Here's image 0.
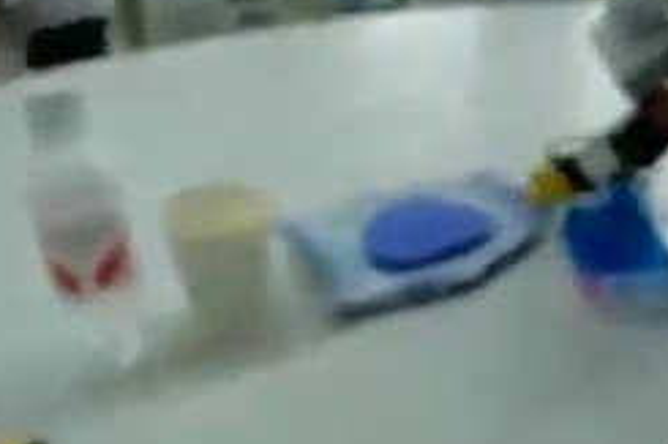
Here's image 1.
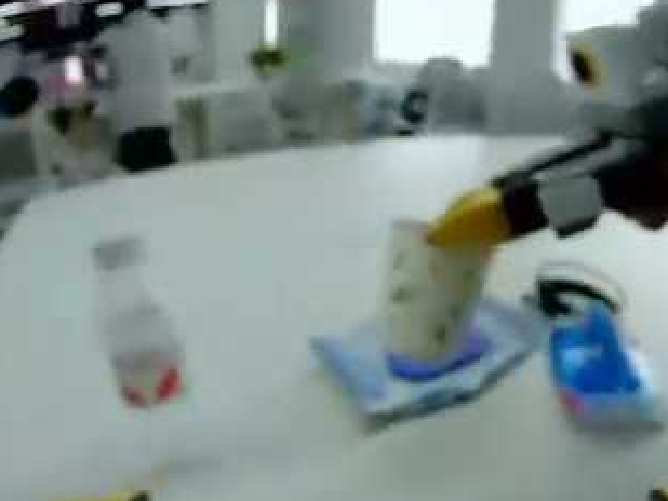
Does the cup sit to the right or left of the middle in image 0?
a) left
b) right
a
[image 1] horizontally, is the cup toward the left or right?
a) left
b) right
b
